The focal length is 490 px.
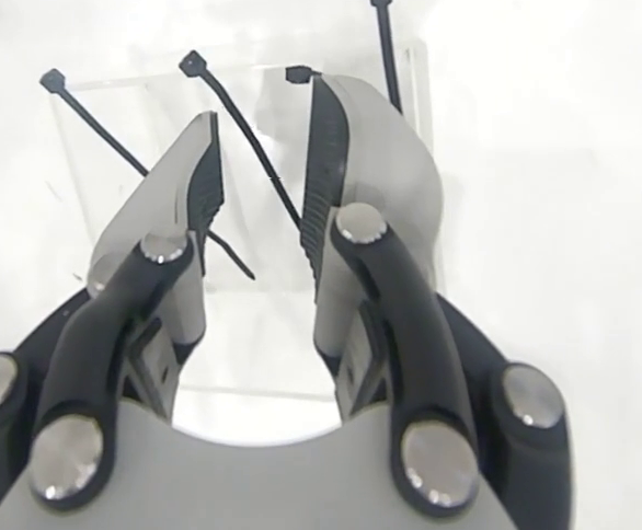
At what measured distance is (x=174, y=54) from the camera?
0.140 meters

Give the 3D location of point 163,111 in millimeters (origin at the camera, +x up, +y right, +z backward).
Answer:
(50, -52, -151)

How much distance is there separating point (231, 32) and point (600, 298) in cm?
13.5

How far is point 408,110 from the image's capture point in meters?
0.141

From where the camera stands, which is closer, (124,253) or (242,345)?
(124,253)

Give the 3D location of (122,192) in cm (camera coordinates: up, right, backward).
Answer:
(2.6, -7.2, -17.0)

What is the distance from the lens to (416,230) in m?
0.097

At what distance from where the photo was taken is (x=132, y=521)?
6.2 cm

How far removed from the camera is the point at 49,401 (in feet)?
0.222

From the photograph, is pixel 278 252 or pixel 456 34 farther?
pixel 278 252

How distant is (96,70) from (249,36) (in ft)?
0.183

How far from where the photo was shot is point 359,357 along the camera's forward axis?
0.089 meters

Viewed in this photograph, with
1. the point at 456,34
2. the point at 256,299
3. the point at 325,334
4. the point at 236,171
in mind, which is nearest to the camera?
the point at 325,334

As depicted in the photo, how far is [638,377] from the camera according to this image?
17.7 centimetres

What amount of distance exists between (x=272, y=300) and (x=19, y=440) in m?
0.117

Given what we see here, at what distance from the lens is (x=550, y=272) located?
163 millimetres

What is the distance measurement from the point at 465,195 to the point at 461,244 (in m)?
0.017
